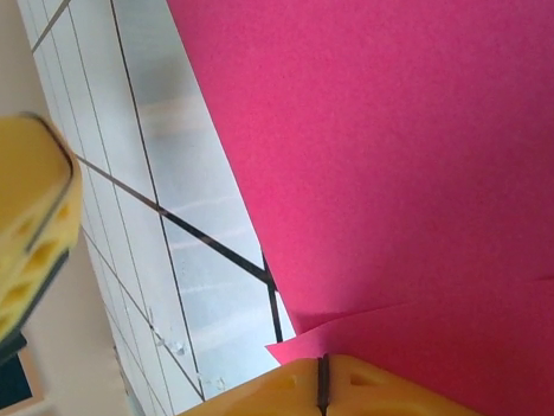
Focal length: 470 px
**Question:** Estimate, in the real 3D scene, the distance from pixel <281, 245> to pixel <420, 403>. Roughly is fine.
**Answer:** 2 inches

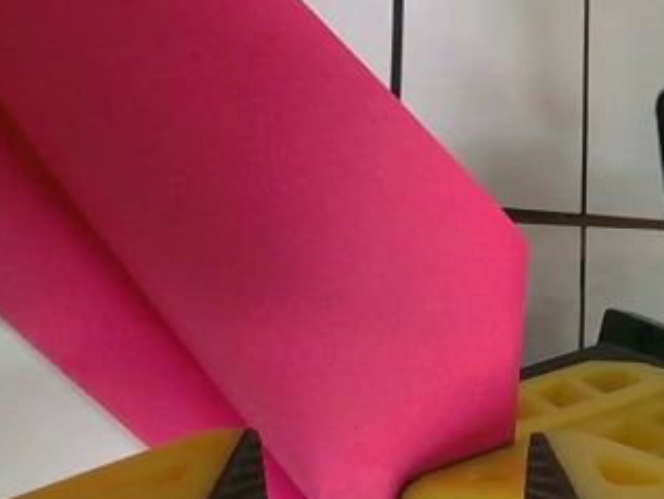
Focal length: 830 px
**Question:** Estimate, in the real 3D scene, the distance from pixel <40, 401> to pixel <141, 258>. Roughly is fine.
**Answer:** 1 inch

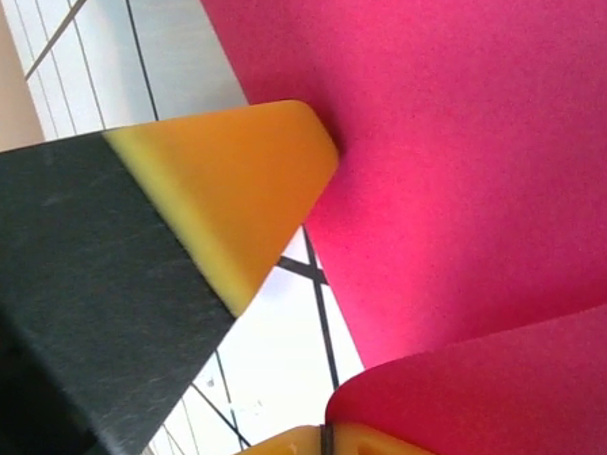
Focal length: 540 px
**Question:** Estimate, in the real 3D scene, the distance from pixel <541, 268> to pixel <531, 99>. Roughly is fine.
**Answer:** 1 inch

